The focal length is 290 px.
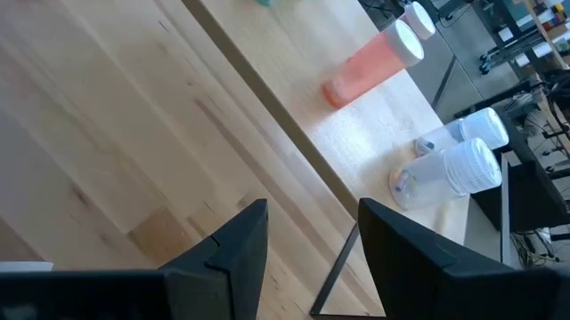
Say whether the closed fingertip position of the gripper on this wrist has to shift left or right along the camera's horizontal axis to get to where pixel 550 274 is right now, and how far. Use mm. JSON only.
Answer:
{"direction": "right", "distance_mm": 23}

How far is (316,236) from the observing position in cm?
34.5

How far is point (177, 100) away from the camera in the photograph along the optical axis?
0.968 ft

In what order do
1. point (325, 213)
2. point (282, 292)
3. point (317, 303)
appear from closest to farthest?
point (282, 292)
point (317, 303)
point (325, 213)

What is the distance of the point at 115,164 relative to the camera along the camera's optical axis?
23.7 centimetres

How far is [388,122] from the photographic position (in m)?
0.244

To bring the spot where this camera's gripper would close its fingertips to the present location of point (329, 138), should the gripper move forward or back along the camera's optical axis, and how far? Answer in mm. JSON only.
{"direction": "forward", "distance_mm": 78}

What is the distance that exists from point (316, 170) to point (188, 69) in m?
0.215

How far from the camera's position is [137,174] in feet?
0.804

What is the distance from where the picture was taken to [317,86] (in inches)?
7.85

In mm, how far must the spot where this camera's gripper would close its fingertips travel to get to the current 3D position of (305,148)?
73

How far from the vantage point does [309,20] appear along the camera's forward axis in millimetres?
224

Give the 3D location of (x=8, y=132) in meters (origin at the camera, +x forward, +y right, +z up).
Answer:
(0.202, -0.200, 0.020)

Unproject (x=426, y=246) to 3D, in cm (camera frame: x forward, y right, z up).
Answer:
(6.8, 3.2, -2.0)

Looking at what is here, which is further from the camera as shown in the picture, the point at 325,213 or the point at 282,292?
the point at 325,213

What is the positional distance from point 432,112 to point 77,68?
347mm

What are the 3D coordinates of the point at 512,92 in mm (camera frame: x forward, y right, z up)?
(2971, 2309, 707)

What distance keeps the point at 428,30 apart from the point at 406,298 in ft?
0.616

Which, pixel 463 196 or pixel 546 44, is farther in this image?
pixel 546 44

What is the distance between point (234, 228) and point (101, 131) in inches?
8.67

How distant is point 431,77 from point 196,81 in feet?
10.967

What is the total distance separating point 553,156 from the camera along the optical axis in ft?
9.391

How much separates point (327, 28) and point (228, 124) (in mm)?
150

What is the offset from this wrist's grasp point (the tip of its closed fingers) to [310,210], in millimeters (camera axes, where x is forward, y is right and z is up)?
(245, 13, -43)

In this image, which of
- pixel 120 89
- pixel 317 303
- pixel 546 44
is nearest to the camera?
pixel 120 89

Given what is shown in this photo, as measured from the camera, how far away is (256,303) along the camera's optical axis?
83mm

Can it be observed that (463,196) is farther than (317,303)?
No
